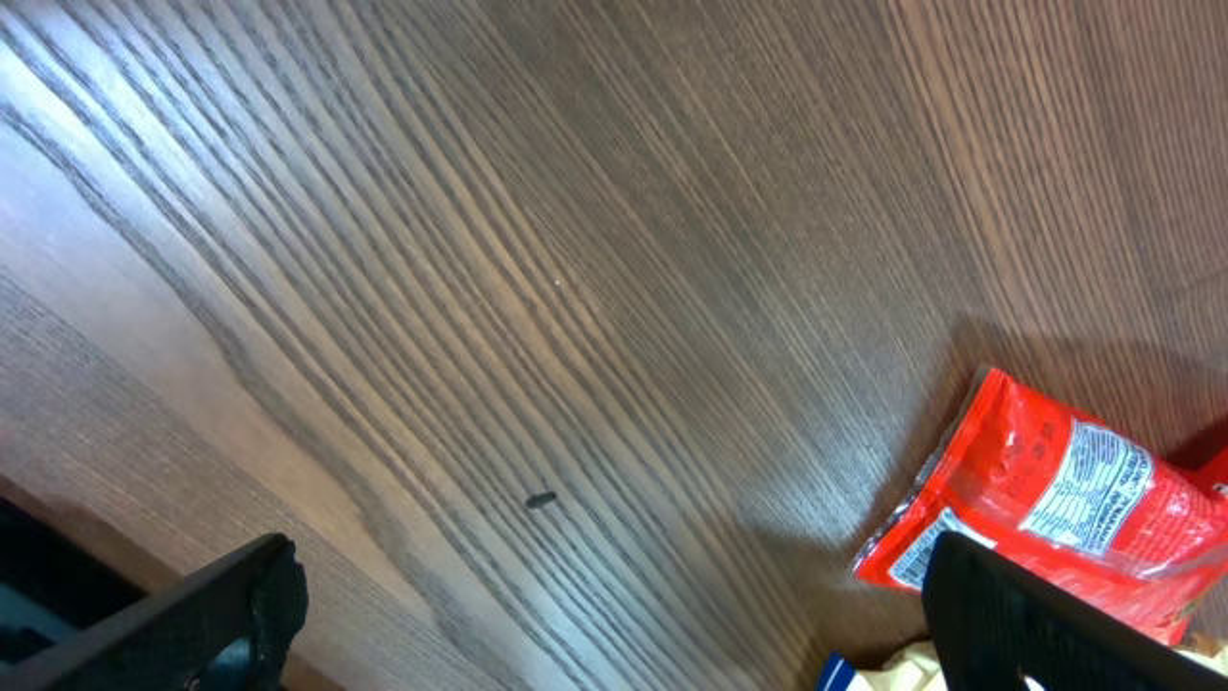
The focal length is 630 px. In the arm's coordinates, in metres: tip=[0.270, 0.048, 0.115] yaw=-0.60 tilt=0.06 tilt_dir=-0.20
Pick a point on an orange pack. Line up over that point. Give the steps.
Orange pack: pixel (1039, 480)
Spot straight below the gripper: (593, 287)
Offset right in the image ~ 0.171 m
Offset up in the image ~ -0.075 m
Image right, in the arm's axes = (cos(yaw), sin(yaw)) = (cos(-0.60), sin(-0.60)) = (0.825, -0.565)
Image up, in the arm's axes = (-sin(yaw), cos(yaw)) = (0.565, 0.825)
Move = offset right * image right + offset up * image up = 0.171 * (0.825, -0.565) + (-0.075) * (0.565, 0.825) = (0.099, -0.158) m
Target = tip + move = (0.270, 0.048) + (0.099, -0.158) = (0.369, -0.110) m
Length of the move = sqrt(0.099**2 + (-0.158)**2) = 0.186 m
Lined up before moving (within 0.02 m)? 0.186 >= 0.02, so no
